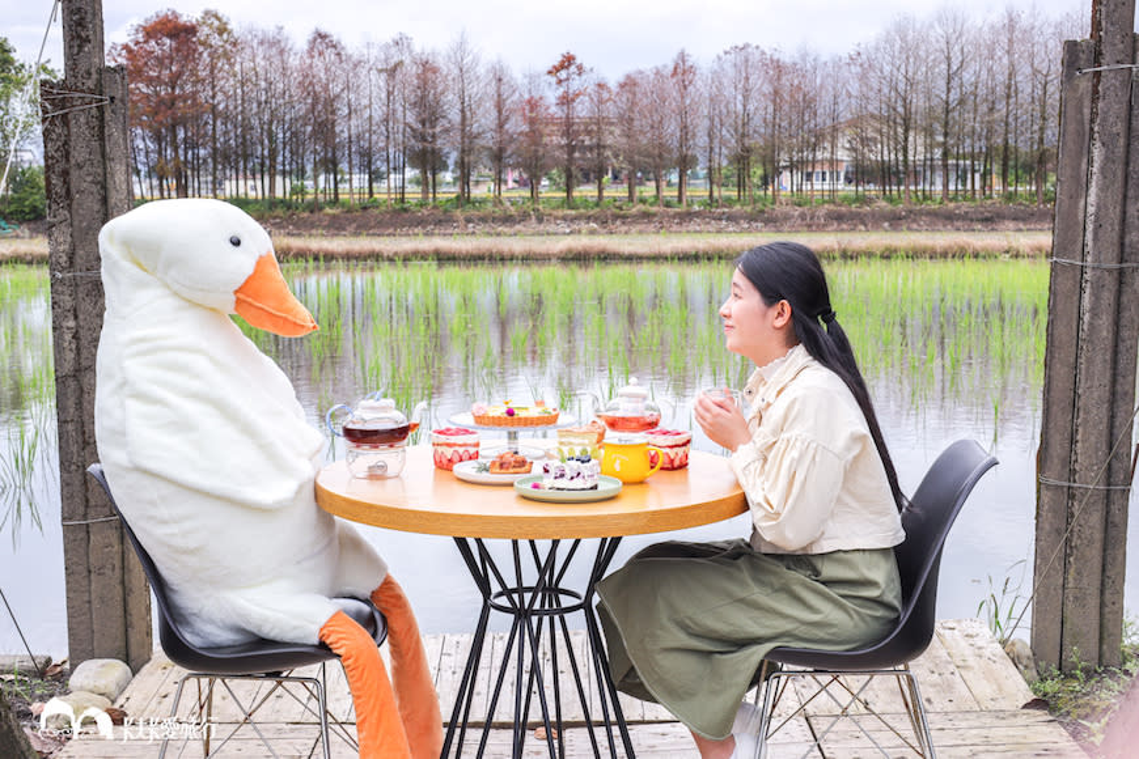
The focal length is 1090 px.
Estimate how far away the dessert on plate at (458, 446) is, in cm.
218.0
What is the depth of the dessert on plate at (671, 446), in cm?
217.4
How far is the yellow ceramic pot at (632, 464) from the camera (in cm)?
202.1
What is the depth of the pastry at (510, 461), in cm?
208.0
